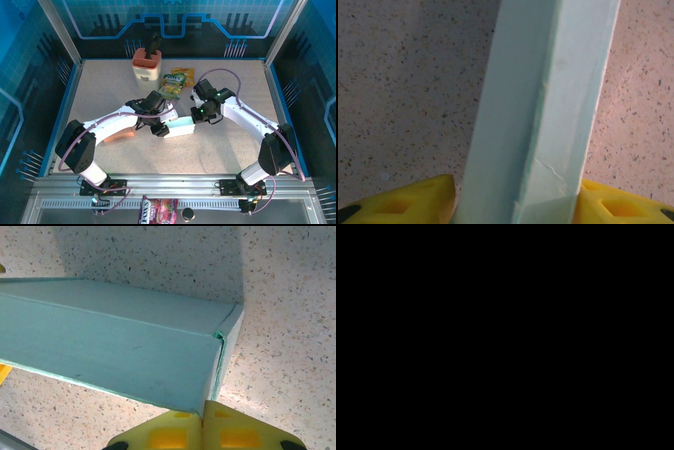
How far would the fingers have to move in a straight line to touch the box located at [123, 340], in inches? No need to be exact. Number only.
2
